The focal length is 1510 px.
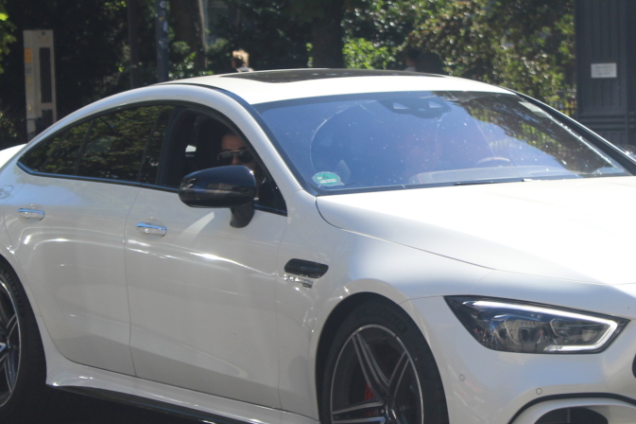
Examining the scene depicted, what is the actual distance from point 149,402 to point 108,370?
15.1 inches

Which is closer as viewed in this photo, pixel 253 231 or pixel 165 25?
pixel 253 231

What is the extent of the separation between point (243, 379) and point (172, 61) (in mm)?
24354

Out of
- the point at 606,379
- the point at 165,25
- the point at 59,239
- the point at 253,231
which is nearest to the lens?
the point at 606,379

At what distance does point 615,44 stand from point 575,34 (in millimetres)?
664

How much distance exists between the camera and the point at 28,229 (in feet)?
23.2

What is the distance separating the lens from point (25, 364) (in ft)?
23.1

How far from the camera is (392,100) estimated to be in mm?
6213

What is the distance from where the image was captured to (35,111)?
96.3 feet

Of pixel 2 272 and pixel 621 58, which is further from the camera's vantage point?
pixel 621 58

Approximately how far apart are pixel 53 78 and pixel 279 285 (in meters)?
23.2

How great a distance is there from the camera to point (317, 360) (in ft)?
17.5

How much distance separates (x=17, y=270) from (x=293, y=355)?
215cm

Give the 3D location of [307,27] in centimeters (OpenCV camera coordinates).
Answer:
(-22, -404, 3341)

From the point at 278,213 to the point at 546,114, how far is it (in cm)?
166

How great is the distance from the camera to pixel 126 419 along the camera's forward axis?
24.3 ft

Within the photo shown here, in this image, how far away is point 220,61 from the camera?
110 feet

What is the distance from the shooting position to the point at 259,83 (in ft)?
21.2

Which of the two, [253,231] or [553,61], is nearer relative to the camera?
[253,231]

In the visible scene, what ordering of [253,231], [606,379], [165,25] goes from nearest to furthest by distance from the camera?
[606,379]
[253,231]
[165,25]

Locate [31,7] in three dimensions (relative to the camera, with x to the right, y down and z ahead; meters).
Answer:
(-6.01, -4.30, 32.42)

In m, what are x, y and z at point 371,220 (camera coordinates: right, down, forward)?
(0.19, 0.03, 5.25)

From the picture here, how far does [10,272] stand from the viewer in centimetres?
721
